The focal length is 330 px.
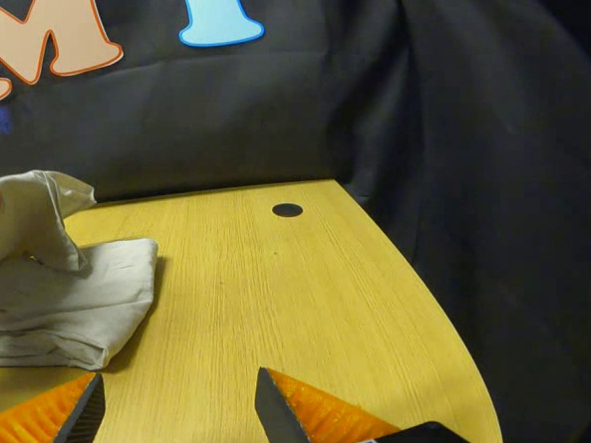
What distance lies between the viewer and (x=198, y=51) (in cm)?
51.5

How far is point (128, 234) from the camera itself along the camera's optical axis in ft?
1.701

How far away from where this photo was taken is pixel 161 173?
63.6 centimetres

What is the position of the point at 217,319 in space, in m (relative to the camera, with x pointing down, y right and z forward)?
(0.126, -0.084, 0.339)

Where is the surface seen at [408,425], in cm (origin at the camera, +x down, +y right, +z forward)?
(19.3, 12.5, 22.1)

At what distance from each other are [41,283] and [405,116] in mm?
773

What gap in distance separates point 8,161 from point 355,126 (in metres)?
0.802

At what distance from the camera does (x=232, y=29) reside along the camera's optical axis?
0.509 meters

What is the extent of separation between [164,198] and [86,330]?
1.503ft

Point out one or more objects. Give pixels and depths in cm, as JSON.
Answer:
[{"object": "cream-white trousers", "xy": [54, 303], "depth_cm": 28.1}, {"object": "wooden table", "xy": [293, 308], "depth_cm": 36.4}]

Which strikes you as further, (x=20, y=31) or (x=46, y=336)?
(x=20, y=31)

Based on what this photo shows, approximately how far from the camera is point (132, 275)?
355 mm

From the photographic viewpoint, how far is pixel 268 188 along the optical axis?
0.702 metres

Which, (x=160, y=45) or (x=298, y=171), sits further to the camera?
(x=298, y=171)

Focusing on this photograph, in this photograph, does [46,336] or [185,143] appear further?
[185,143]

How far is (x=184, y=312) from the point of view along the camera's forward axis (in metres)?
0.346

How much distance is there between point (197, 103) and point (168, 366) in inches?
20.98

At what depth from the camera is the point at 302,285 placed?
15.84 inches
